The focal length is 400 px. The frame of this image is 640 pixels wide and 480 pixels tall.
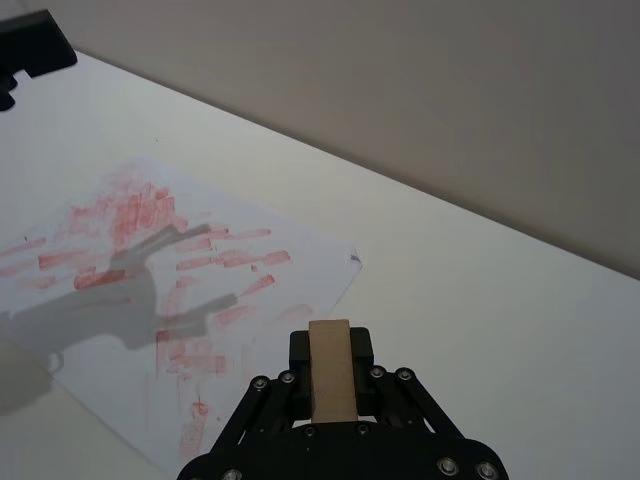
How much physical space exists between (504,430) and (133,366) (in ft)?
0.832

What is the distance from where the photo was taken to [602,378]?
0.864 feet

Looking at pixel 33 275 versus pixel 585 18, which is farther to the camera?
pixel 33 275

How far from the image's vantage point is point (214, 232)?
1.181ft

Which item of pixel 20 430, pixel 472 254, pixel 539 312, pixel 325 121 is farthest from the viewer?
pixel 325 121

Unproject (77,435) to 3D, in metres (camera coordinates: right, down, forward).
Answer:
(-0.154, 0.125, 0.250)

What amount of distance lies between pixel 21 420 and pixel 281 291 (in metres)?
0.193

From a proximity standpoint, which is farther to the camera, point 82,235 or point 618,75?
point 82,235

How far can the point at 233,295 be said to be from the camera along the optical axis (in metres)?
0.315

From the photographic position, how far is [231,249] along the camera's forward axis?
1.138ft

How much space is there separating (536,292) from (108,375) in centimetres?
32.4

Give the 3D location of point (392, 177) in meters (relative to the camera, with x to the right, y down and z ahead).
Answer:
(0.077, -0.065, 0.408)

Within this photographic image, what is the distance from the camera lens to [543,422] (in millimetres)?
249

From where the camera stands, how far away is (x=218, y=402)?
0.261m

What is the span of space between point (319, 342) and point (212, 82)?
42.2 centimetres

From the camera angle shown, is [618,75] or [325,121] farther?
[325,121]

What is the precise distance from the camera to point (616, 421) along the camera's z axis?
0.811ft

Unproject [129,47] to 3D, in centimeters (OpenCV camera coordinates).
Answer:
(-25.8, -26.5, 53.5)

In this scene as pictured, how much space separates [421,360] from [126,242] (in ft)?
0.892

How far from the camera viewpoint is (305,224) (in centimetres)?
36.3

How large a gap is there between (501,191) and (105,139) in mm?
436

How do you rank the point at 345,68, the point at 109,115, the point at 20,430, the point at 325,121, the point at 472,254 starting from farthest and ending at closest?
1. the point at 109,115
2. the point at 325,121
3. the point at 345,68
4. the point at 472,254
5. the point at 20,430

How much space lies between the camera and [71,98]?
52.8cm
